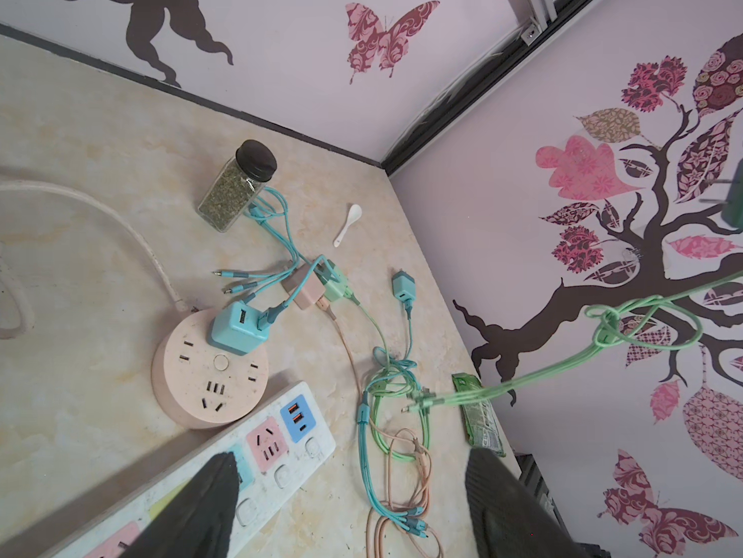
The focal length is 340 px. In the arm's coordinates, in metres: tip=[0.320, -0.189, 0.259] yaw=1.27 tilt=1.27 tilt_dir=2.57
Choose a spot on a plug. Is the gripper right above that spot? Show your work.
Plug: at (238, 332)
Going straight down, the gripper lands at: (111, 541)
Gap right in the picture ≈ 0.027 m
Gap up in the picture ≈ 0.135 m
Picture right, in the arm's axes = (cos(yaw), sin(yaw)) = (cos(1.27), sin(1.27)) = (0.296, 0.955)
Picture up, in the arm's axes = (-sin(yaw), cos(yaw)) = (-0.955, 0.296)
Move = gap right × picture right + gap up × picture up = 0.027 × (0.296, 0.955) + 0.135 × (-0.955, 0.296) = (-0.121, 0.066) m
Target = tip + move = (0.320, -0.189) + (-0.121, 0.066) = (0.199, -0.123) m
Distance to move = √((-0.121)² + 0.066²) = 0.138 m
Lined up (within 0.02 m)? 0.138 ≥ 0.02, so no
